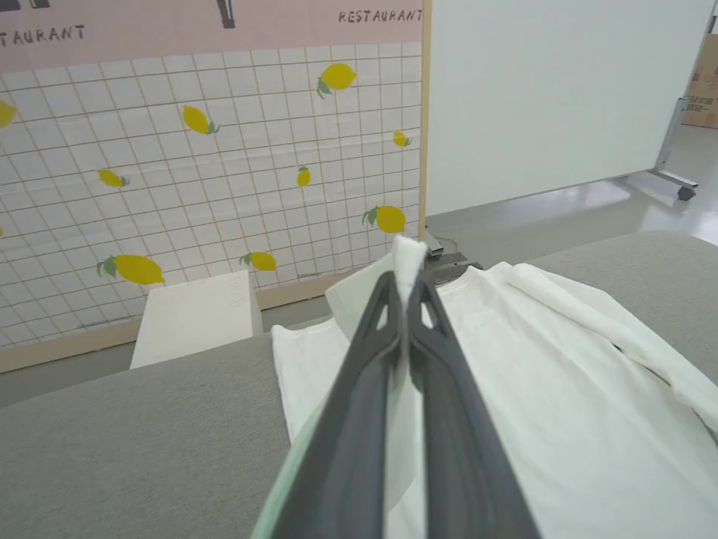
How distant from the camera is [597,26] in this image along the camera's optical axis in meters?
1.01

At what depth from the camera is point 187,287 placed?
35.68 inches

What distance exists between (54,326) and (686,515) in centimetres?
113.9

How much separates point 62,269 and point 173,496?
72.0 cm

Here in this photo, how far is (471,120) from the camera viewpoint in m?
1.08

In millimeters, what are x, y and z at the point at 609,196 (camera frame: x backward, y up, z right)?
(-1428, 302, 1033)

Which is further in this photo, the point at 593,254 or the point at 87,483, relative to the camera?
the point at 593,254

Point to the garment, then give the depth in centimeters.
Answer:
[549,388], 35.1 centimeters

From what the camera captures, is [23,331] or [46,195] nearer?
[46,195]

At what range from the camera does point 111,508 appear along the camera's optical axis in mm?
308

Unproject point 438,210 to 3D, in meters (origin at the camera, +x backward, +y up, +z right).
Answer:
(-1.230, 0.201, 0.267)

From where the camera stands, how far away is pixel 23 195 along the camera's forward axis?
2.331ft

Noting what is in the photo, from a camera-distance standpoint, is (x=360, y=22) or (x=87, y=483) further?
(x=360, y=22)

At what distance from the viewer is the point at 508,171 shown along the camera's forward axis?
48.22 inches

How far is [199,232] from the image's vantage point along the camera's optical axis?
0.85m

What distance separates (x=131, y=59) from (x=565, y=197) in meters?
1.48

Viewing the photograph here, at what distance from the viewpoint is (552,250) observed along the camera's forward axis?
115.7cm

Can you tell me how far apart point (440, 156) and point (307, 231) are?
49.3 cm
